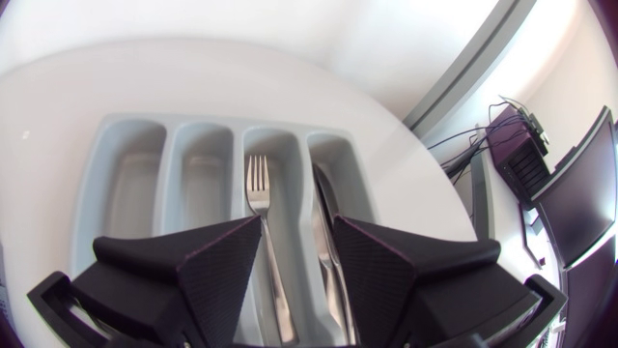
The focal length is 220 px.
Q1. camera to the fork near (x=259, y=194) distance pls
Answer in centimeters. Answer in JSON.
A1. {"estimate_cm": 22.2}

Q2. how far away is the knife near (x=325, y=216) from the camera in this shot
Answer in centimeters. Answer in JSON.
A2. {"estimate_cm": 24.0}

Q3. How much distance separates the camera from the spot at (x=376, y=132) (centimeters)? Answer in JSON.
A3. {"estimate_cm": 38.1}

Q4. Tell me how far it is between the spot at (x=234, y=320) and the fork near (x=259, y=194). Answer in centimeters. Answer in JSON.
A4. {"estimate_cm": 14.6}

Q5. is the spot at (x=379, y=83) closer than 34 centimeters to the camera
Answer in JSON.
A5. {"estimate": false}

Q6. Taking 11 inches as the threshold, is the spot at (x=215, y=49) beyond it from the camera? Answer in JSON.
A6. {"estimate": true}

